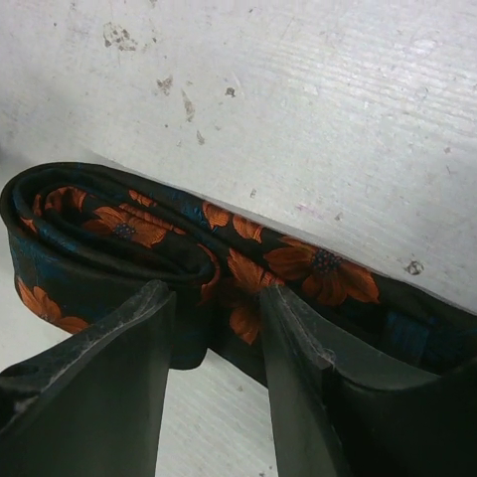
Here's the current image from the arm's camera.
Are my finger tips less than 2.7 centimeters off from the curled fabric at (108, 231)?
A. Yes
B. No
B
